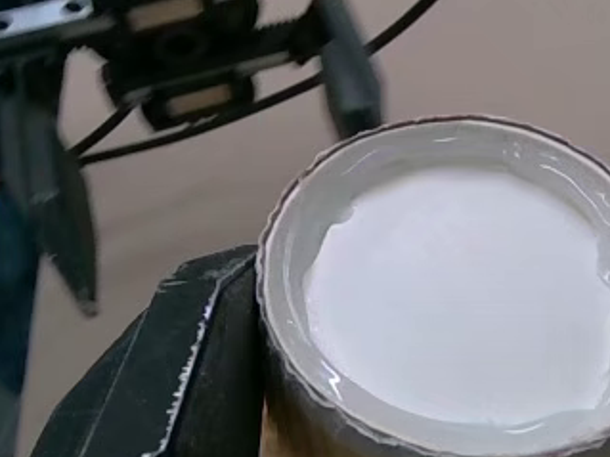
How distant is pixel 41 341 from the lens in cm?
36.0

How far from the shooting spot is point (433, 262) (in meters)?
0.098

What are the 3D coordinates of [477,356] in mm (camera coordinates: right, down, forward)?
(20, 15, 87)

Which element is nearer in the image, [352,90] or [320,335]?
[320,335]

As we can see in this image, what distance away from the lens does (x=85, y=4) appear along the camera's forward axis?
0.711 feet

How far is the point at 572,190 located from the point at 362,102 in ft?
0.340

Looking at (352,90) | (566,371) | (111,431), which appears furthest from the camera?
(352,90)

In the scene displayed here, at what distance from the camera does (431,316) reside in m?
0.092

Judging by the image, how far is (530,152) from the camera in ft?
0.352

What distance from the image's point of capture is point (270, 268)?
9.6cm

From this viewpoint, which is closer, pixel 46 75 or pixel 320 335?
pixel 320 335

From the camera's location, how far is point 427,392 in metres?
0.084

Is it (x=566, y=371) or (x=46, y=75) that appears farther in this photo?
(x=46, y=75)

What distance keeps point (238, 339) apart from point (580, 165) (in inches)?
2.12

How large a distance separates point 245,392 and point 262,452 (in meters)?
0.022

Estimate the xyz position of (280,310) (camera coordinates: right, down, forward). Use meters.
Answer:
(-0.003, 0.010, 0.092)

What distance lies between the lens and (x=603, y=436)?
0.077m

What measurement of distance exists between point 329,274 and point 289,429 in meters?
0.020

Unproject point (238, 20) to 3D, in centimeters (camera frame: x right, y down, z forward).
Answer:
(-1.9, -6.2, 22.9)

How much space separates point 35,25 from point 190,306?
0.155 metres

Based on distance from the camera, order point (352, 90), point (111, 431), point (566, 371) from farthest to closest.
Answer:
point (352, 90)
point (566, 371)
point (111, 431)

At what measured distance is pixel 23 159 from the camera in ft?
0.663
